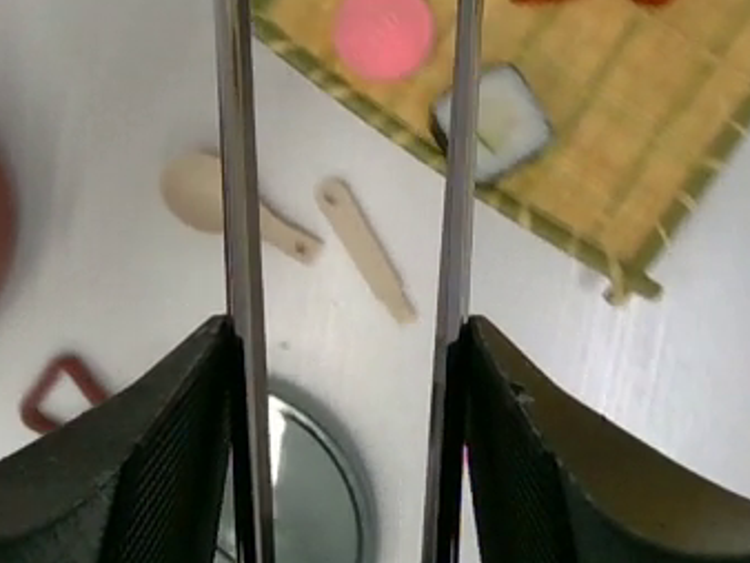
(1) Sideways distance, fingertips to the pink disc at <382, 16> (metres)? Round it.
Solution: 0.01 right
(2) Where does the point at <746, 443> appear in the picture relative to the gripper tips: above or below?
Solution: below
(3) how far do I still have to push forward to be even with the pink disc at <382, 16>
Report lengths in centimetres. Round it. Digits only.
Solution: 23
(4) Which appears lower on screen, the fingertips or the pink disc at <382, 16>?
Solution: the fingertips
